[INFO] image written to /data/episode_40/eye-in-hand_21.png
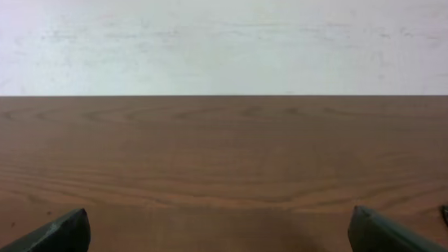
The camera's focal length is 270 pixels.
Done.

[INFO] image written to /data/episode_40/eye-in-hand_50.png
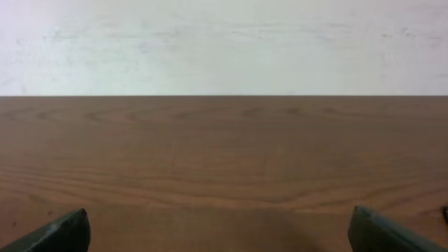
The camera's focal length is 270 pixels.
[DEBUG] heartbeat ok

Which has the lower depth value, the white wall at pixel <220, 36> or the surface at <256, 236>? the surface at <256, 236>
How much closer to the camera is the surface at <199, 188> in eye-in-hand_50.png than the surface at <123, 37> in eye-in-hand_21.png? 21.2 centimeters
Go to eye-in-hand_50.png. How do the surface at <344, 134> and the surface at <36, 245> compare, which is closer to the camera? the surface at <36, 245>
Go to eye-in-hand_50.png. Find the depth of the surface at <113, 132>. about 48.4 centimeters
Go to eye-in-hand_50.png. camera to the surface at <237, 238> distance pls about 28.3 centimeters
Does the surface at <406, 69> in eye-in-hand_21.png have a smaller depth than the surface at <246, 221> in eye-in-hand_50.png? no
